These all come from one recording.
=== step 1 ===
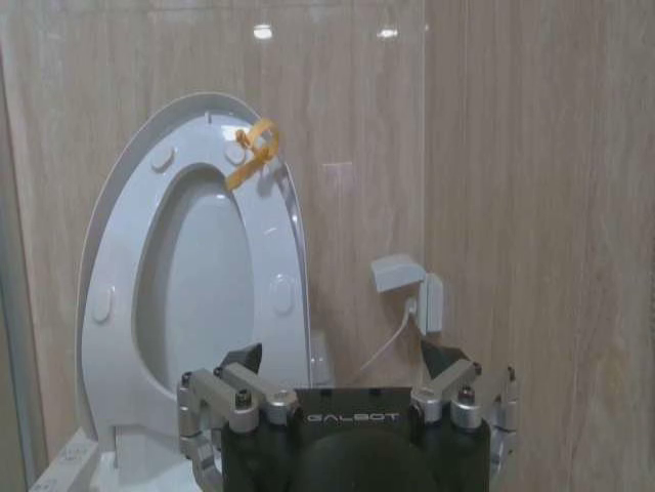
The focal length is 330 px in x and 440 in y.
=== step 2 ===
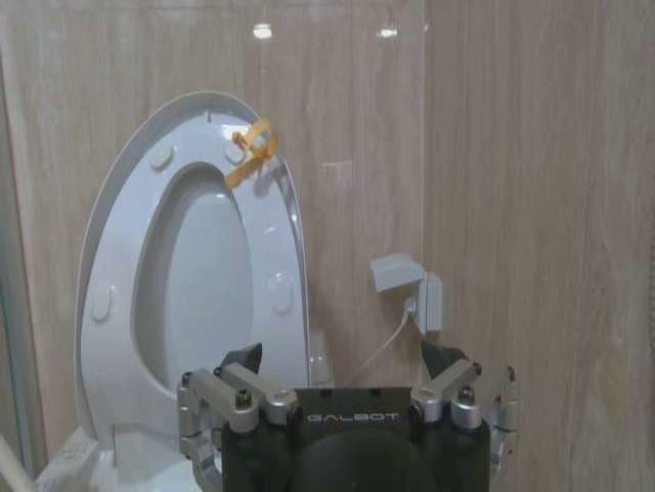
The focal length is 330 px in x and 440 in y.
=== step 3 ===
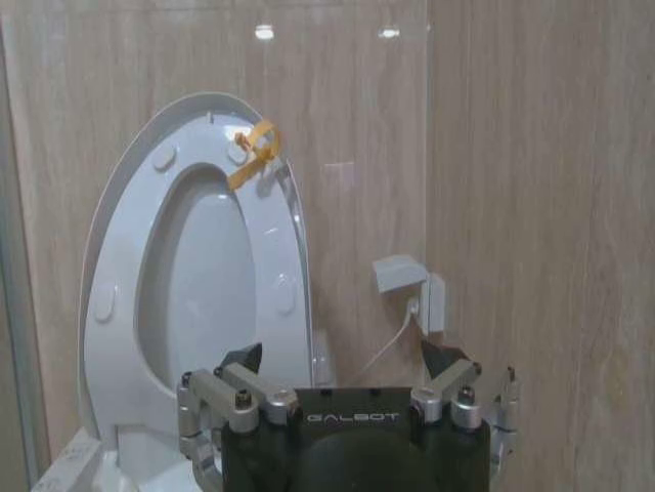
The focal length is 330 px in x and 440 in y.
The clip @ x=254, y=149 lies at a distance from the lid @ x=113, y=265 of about 287 millimetres.
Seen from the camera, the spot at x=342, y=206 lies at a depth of 903 millimetres.
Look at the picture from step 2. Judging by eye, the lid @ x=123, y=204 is 586 millimetres from the camera.
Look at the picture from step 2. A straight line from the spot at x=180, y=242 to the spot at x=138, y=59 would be 470 millimetres long.
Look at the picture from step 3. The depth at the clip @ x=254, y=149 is 557 millimetres.
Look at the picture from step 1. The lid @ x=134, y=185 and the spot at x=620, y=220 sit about 690 millimetres from each other.
